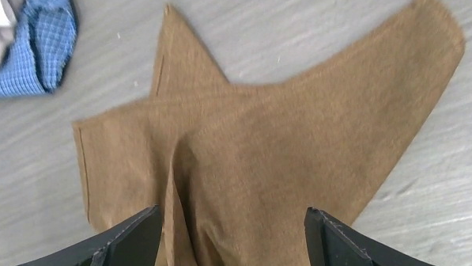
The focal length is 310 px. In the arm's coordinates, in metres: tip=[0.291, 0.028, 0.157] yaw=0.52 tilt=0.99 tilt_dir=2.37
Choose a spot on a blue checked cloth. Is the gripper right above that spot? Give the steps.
Blue checked cloth: at (31, 70)
Going straight down, the gripper lands at: (294, 207)
Error right in the picture ~ -0.310 m
Error up in the picture ~ 0.158 m
Picture right, in the arm's axes = (cos(yaw), sin(yaw)) = (cos(0.52), sin(0.52)) = (0.868, 0.497)
Picture up, in the arm's axes = (-sin(yaw), cos(yaw)) = (-0.497, 0.868)
Move = error right * picture right + error up * picture up = -0.310 * (0.868, 0.497) + 0.158 * (-0.497, 0.868) = (-0.348, -0.017) m
New position = tip + move = (0.291, 0.028) + (-0.348, -0.017) = (-0.057, 0.011) m
Length of the move = sqrt((-0.348)**2 + (-0.017)**2) = 0.348 m
Lined up (within 0.02 m)? 0.348 >= 0.02, so no
